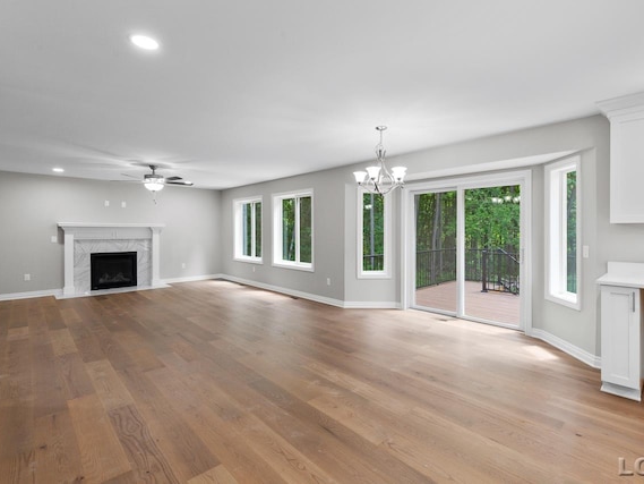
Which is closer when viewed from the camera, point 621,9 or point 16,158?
point 621,9

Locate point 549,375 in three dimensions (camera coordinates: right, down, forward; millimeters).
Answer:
(2084, 1221, 3089)

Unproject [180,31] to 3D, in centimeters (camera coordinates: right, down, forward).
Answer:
(-82, -122, 205)

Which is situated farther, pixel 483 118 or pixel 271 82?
pixel 483 118

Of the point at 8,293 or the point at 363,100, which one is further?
the point at 8,293

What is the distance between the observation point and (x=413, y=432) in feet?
7.43

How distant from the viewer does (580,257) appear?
348 centimetres

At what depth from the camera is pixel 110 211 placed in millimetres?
7944

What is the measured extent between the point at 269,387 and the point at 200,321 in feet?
8.42

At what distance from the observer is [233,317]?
5.33 metres

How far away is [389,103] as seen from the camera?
10.2 ft

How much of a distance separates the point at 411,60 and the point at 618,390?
10.0ft

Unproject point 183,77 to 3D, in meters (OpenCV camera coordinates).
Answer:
(-1.05, -1.25, 2.69)

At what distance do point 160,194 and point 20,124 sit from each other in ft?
16.1

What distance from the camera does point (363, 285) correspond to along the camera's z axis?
19.6 ft

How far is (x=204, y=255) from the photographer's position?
9493 millimetres

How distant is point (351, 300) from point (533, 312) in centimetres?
276

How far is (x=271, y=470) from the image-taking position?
1.94m

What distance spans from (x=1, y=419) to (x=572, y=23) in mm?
4451

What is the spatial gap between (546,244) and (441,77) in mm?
2657

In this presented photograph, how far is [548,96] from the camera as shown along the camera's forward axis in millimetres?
2901

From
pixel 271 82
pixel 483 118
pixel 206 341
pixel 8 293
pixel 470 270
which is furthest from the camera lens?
pixel 8 293

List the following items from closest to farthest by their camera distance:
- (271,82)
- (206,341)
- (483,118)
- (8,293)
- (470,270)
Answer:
(271,82) → (483,118) → (206,341) → (470,270) → (8,293)
